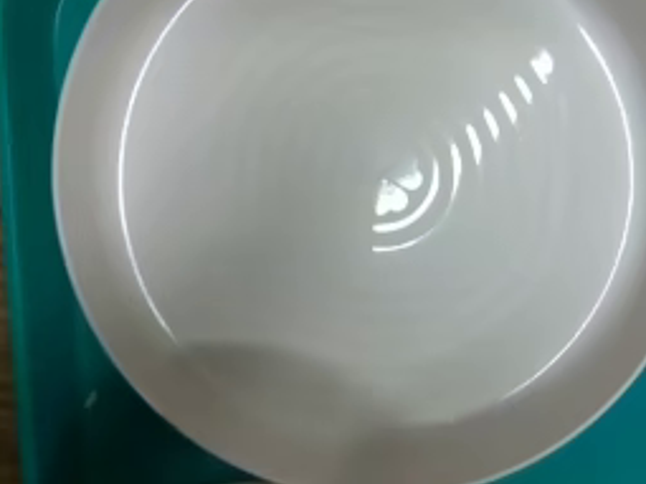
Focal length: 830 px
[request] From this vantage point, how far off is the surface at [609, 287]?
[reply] Somewhere near 246 mm.
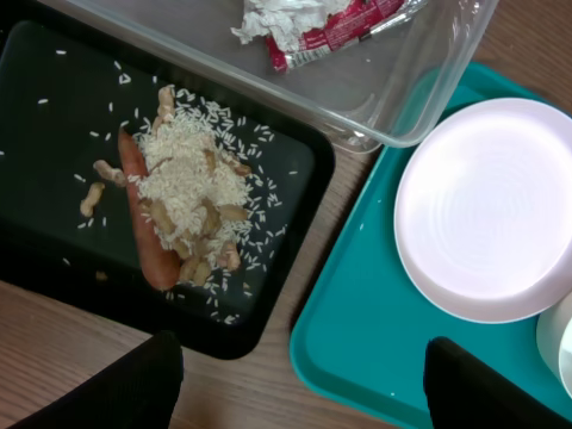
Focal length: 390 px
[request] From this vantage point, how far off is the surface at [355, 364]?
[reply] Somewhere near 343 mm.
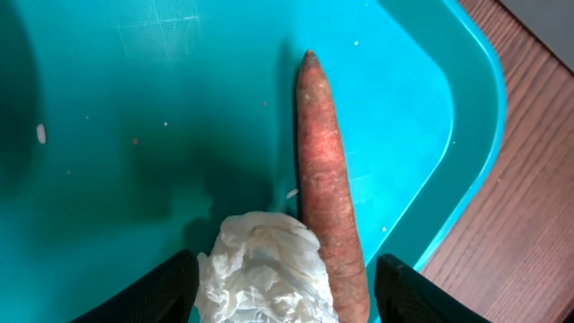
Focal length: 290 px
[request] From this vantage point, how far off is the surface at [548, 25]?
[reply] Somewhere near 141 mm.
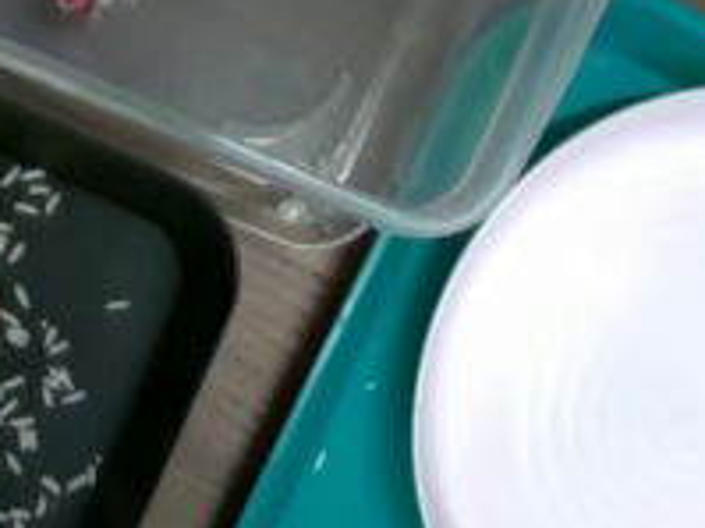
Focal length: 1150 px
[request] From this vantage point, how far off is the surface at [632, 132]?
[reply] Somewhere near 337 mm.
